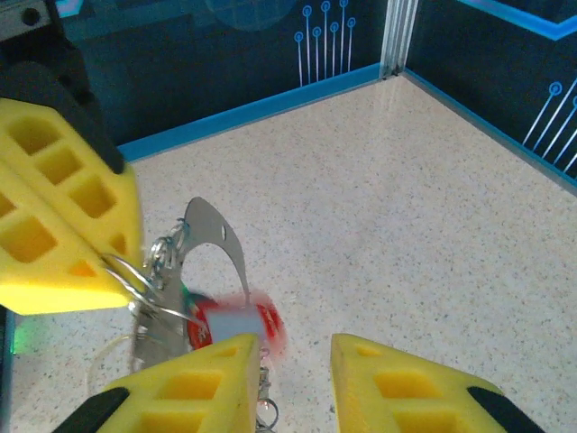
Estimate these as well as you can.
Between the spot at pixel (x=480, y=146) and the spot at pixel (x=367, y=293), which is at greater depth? The spot at pixel (x=480, y=146).
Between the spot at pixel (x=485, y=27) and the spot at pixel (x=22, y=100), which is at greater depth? The spot at pixel (x=485, y=27).
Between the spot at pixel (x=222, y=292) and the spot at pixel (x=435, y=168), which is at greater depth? The spot at pixel (x=435, y=168).
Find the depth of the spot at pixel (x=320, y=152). 22.1 inches.
